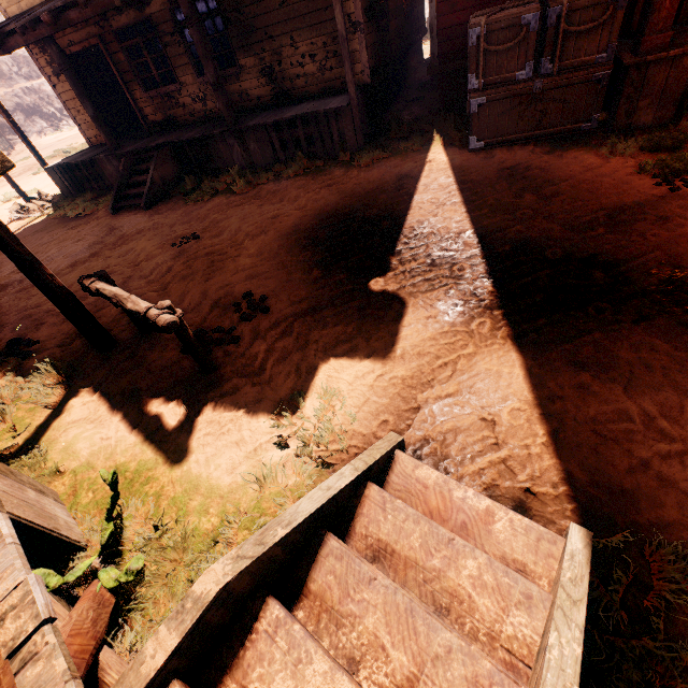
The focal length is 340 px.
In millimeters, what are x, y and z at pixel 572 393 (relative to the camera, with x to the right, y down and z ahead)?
(1706, 373, 2568)

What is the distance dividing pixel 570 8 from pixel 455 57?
125 inches

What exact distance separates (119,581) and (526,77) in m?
8.03

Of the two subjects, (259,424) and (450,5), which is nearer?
(259,424)

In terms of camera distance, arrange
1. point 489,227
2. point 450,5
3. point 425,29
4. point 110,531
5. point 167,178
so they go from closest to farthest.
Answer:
point 110,531, point 489,227, point 450,5, point 167,178, point 425,29

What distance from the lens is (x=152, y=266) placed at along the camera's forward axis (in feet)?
19.5

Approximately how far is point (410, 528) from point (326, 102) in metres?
8.67

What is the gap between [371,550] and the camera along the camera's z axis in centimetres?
184

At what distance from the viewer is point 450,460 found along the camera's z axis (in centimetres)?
242

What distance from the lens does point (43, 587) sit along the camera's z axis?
1.45 m

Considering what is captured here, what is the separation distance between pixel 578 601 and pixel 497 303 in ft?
8.33

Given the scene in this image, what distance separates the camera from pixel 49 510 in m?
2.54

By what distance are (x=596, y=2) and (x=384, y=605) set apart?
7.63m

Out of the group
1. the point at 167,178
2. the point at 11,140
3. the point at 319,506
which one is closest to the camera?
the point at 319,506

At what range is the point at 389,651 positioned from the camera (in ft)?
4.66

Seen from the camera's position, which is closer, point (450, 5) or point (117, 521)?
point (117, 521)

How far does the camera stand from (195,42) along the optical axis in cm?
714

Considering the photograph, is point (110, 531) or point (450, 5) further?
point (450, 5)

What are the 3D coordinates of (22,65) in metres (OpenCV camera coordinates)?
(-30.30, -26.25, 32.38)

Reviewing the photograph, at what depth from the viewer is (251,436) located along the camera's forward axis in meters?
2.93

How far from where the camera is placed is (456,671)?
134cm

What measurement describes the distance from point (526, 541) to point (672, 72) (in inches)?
274

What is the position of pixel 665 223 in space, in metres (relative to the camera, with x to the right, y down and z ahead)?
(3.50, -1.31, 3.73)
